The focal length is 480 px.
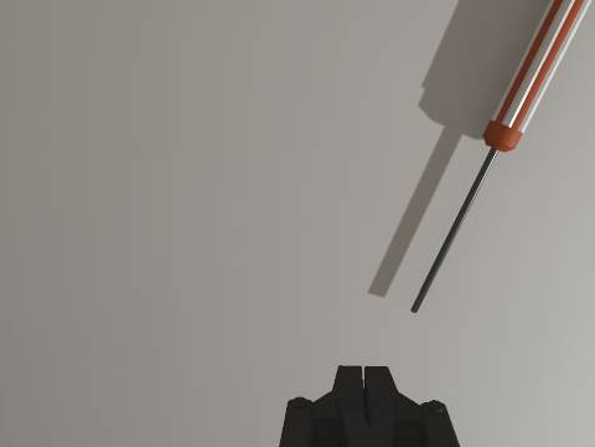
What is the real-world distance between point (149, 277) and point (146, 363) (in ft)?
0.15

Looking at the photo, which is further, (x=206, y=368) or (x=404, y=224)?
(x=206, y=368)

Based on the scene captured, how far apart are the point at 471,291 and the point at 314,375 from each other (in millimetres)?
89

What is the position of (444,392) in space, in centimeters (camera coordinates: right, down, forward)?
(7.5, 8.7, 24.3)

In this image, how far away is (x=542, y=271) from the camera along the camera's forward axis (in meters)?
0.22

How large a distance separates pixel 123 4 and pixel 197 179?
0.07 metres

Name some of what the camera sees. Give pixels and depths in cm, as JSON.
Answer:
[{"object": "screwdriver", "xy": [518, 102], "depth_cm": 18.5}]

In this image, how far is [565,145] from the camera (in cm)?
20.3

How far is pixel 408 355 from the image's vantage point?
238 millimetres

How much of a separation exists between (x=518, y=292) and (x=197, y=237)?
0.504ft

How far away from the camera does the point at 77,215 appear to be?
0.23 m

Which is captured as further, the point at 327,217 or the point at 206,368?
the point at 206,368

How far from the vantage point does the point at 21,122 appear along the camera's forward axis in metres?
0.22

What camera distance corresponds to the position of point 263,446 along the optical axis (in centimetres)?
26.0

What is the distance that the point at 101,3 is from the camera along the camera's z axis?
199mm

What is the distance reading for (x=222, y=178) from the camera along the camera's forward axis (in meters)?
0.22

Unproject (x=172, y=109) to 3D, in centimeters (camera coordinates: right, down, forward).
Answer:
(-5.3, -4.8, 21.0)
